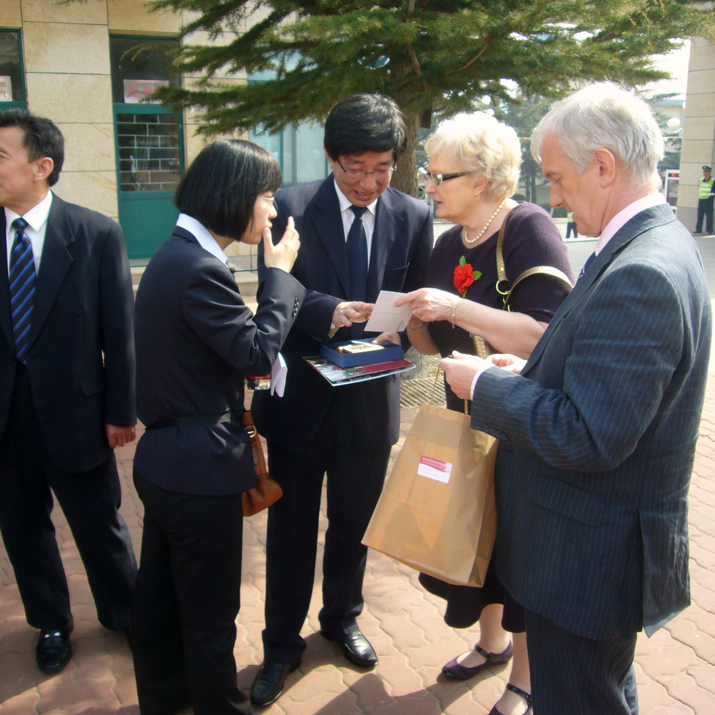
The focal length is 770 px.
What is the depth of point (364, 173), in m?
1.98
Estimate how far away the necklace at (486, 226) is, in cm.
196.3
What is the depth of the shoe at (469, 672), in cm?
242.7
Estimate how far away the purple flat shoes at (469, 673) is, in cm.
242.7
